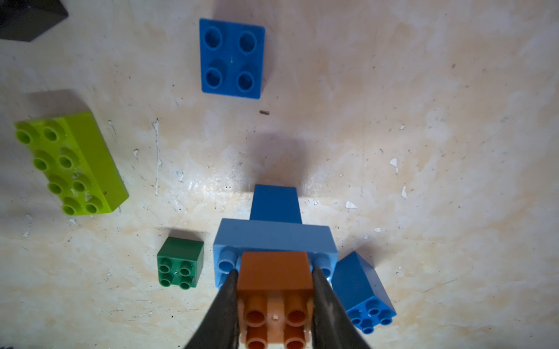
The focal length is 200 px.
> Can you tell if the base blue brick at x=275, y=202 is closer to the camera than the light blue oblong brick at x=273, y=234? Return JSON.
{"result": false}
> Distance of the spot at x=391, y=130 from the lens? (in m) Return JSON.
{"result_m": 0.132}
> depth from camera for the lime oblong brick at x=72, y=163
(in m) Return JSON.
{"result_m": 0.118}
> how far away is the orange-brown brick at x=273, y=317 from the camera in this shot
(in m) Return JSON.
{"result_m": 0.079}
